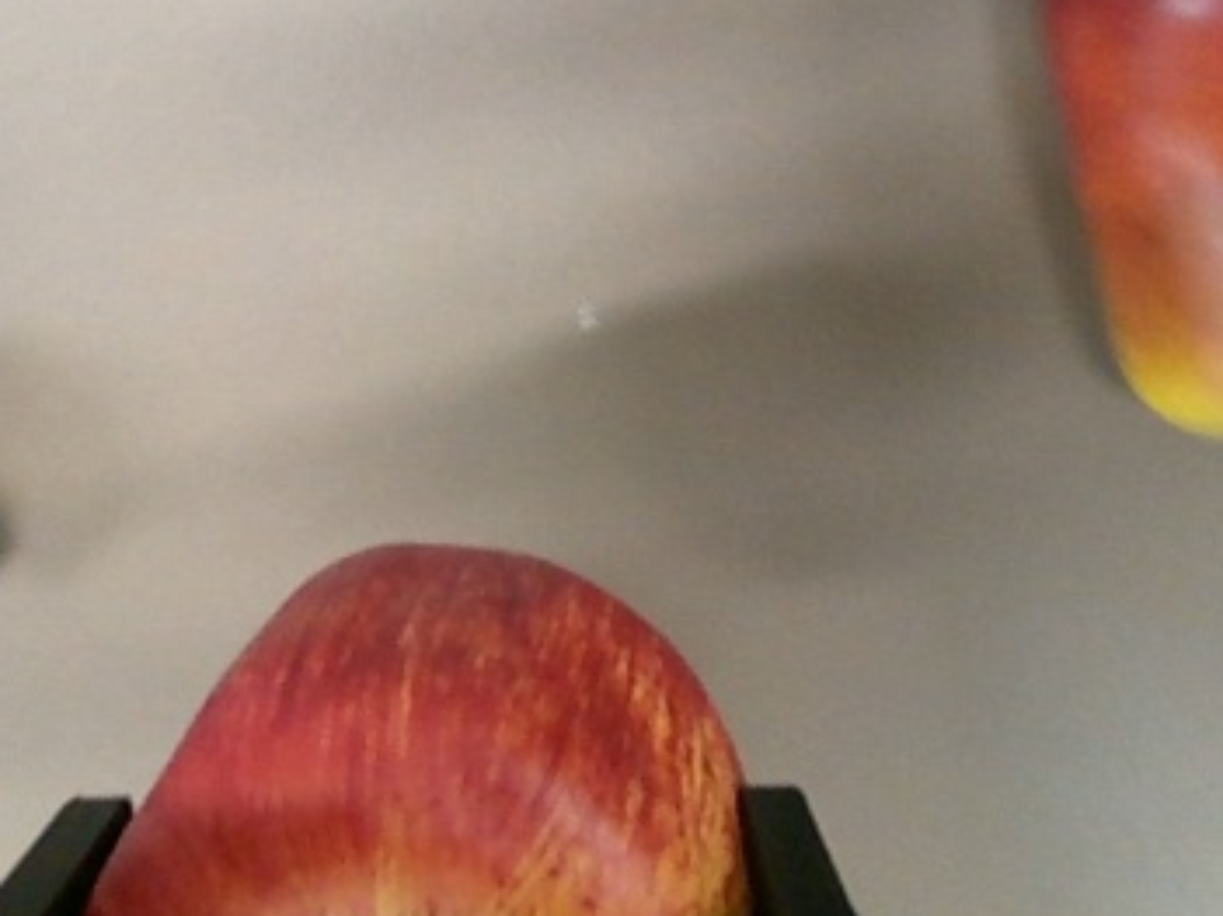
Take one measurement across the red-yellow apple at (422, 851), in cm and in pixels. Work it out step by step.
Actual size ~ 6.1 cm
Opposite edges: (116, 851), (740, 851)
Apparent size = 740 - 116 = 624 px
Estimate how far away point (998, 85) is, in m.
0.250
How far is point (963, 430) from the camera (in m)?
0.278
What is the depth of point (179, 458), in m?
0.307
